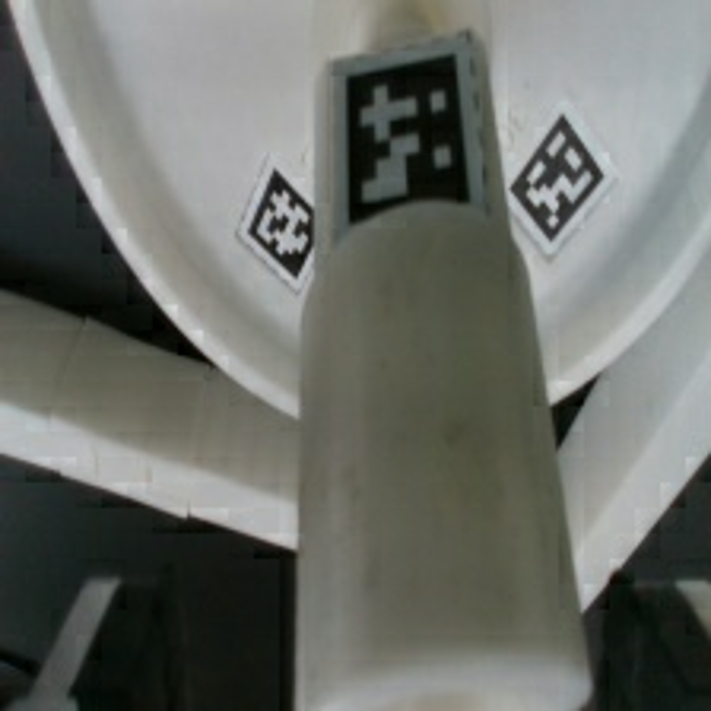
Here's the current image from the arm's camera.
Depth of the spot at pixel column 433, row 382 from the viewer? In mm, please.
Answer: Roughly 70 mm from the viewpoint.
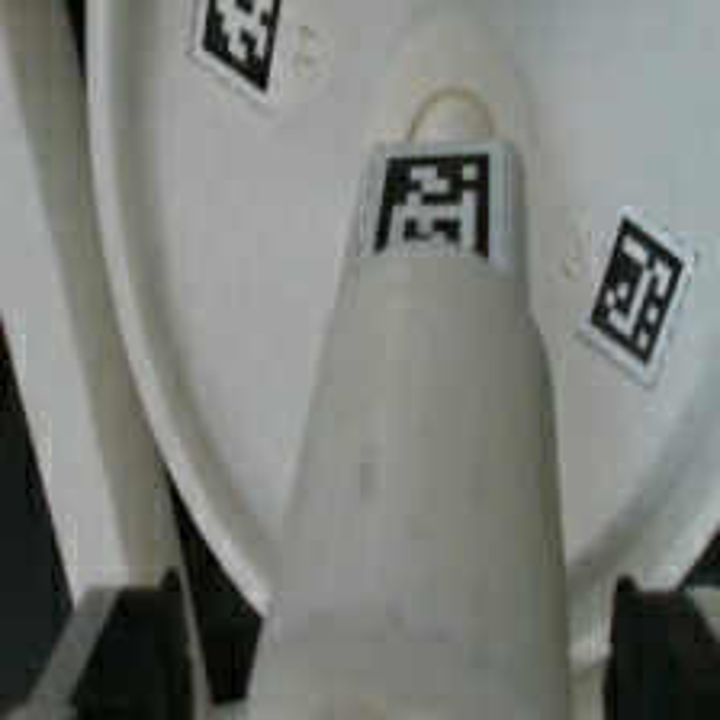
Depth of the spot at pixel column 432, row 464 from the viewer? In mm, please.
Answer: Roughly 68 mm from the viewpoint.
